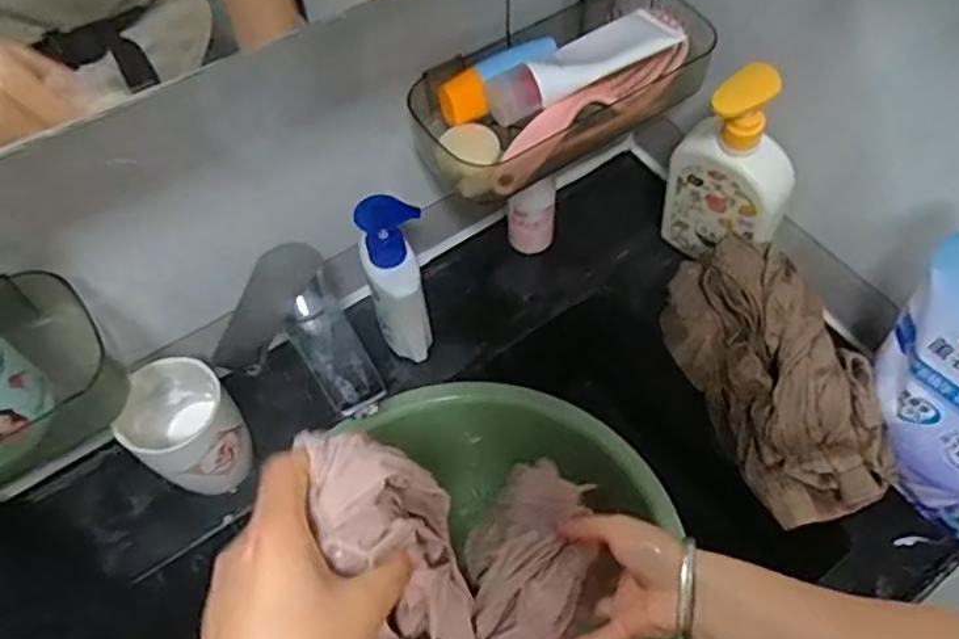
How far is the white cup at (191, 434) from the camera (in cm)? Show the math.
Endpoints: (111, 430), (249, 430)
True span: about 10.5 cm
Span in pixels = 249 - 111 = 138 px
Focal length: about 750 px
Distance = focal length * true span / span in pixels = 750 * 10.5 / 138 = 57.1 cm
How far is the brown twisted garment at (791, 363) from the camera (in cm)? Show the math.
Endpoints: (708, 250), (857, 512)
True span: about 24.4 cm
Span in pixels = sqrt((857 - 708)^2 + (512 - 250)^2) = 301 px
Distance = focal length * true span / span in pixels = 750 * 24.4 / 301 = 60.8 cm
